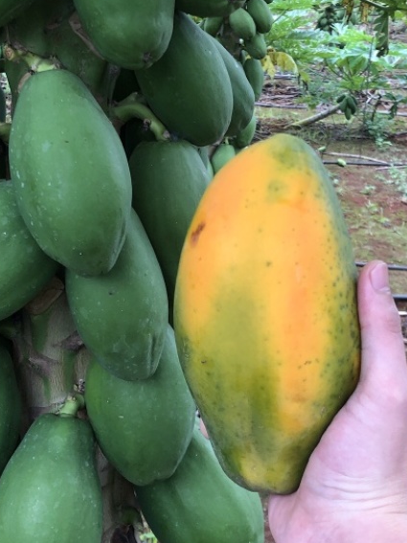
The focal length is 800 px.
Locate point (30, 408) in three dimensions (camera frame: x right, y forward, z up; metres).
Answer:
(-0.27, 1.26, -0.21)

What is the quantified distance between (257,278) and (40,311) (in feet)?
1.24

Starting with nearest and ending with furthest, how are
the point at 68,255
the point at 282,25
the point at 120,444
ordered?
1. the point at 68,255
2. the point at 120,444
3. the point at 282,25

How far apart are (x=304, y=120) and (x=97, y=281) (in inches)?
349

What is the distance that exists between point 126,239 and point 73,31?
308 millimetres

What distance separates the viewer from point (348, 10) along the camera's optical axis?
590 centimetres

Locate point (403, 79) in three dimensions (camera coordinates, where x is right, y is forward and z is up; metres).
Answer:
(3.14, 12.54, 3.02)

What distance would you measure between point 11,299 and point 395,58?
886 cm

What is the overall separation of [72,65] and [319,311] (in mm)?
479

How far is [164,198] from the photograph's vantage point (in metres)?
1.12

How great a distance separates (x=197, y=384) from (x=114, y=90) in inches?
19.1

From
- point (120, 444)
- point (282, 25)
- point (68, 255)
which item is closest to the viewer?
point (68, 255)

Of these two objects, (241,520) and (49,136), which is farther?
(241,520)

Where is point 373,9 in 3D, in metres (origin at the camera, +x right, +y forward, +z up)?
(1.19, 5.59, 1.84)

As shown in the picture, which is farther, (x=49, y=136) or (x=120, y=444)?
(x=120, y=444)

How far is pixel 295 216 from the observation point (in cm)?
98

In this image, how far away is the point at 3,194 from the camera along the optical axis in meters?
1.03

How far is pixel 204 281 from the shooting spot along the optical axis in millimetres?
978

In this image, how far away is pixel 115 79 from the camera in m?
1.19

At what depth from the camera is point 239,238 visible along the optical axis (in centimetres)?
97

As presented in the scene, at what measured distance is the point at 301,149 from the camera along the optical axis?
3.44 ft

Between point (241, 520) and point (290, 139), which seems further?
point (241, 520)

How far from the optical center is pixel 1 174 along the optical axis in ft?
3.91
